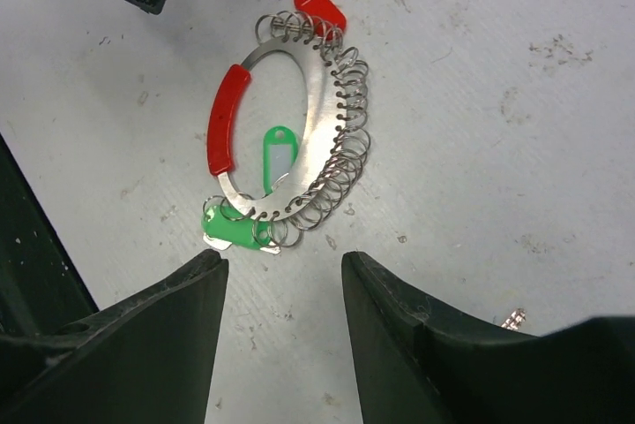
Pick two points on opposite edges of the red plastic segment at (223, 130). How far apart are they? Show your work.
Physical span ~ 8.2 cm
Edges: (215, 175), (237, 64)
Span in the image = sqrt((237 - 215)**2 + (175 - 64)**2) = 113 px
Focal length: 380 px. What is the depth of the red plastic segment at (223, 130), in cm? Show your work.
Distance from the camera = focal length * physical span / span in the image = 380 * 8.2 / 113 = 27.6 cm
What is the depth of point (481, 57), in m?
0.25
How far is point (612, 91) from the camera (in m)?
0.24
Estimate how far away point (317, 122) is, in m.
0.26
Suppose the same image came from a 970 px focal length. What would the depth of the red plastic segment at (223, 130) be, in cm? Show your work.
Distance from the camera = focal length * physical span / span in the image = 970 * 8.2 / 113 = 70.4 cm
